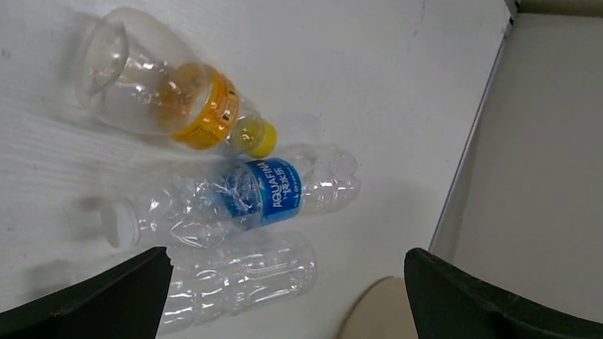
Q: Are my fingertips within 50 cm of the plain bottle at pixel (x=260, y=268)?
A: Yes.
